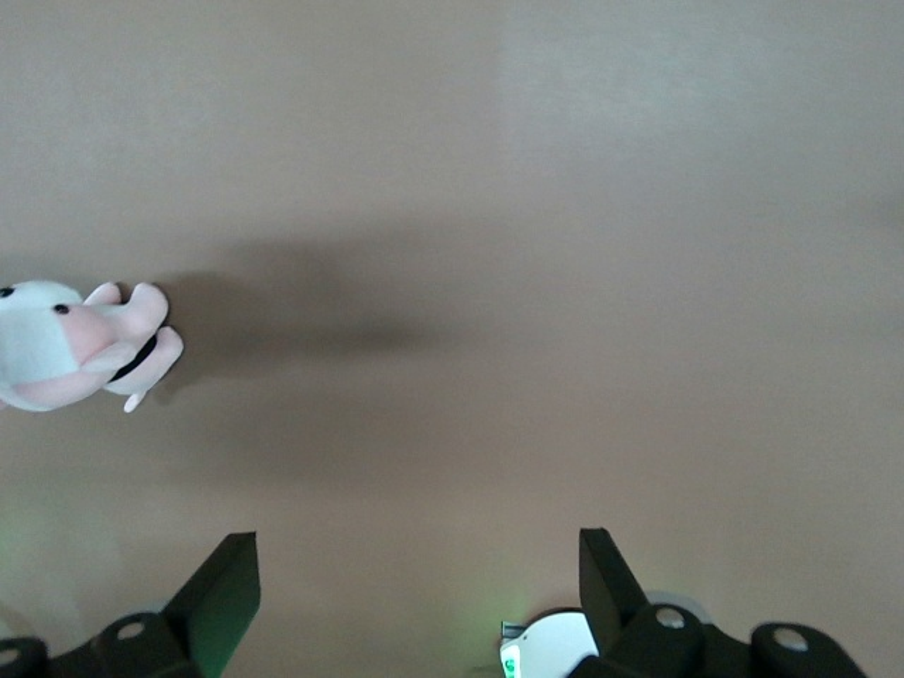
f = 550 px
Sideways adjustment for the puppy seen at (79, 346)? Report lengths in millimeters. 316 millimeters left
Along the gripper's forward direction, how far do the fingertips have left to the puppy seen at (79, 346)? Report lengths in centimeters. 31.8 centimeters
